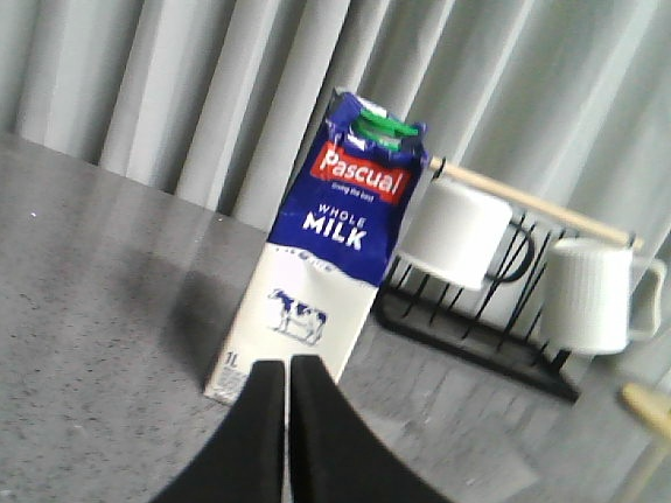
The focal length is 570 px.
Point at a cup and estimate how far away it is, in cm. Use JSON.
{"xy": [589, 273], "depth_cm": 56.9}
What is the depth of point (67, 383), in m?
0.319
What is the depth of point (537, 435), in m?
0.504
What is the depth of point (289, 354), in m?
0.346
